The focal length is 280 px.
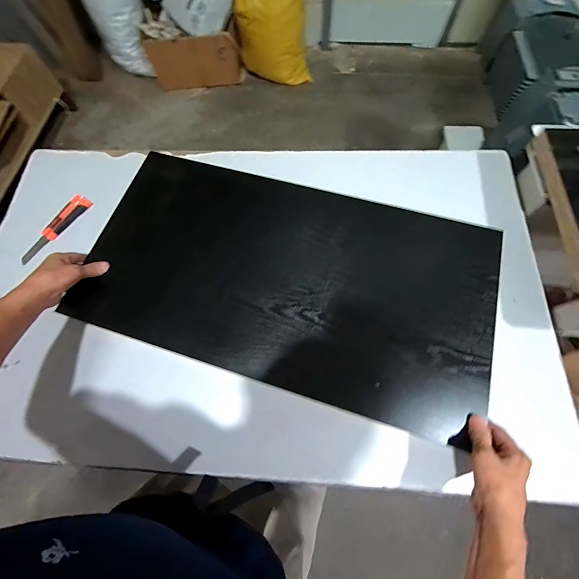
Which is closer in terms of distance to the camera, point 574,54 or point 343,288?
point 343,288

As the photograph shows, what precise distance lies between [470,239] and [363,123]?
196.7 centimetres

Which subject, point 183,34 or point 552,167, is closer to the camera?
point 552,167

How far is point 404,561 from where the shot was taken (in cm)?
125.3

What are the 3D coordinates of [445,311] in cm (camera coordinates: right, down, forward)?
(26.9, 3.7, 49.1)

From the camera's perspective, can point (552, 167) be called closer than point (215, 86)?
Yes

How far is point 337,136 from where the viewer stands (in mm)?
2117

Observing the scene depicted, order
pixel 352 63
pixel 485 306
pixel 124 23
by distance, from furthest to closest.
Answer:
1. pixel 352 63
2. pixel 124 23
3. pixel 485 306

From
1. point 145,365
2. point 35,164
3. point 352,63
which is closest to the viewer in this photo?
point 145,365

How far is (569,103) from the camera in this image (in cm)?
66.0

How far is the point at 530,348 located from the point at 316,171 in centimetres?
58.0

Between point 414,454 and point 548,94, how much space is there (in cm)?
88.1

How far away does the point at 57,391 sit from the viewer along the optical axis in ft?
1.822

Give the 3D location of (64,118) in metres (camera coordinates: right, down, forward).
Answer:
(-1.525, -1.162, 1.928)

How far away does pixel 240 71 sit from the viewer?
218.2 cm

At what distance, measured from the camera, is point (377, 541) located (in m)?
1.355

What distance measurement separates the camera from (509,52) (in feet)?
2.999

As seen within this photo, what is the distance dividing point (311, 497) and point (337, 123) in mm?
2271

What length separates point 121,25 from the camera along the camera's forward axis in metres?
1.793

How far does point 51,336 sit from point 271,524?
0.592 metres

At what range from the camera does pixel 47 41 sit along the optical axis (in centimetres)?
182.0

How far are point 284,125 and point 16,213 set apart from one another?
72.41 inches

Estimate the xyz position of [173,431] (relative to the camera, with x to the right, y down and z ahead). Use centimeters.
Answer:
(-21.3, 26.1, 52.0)
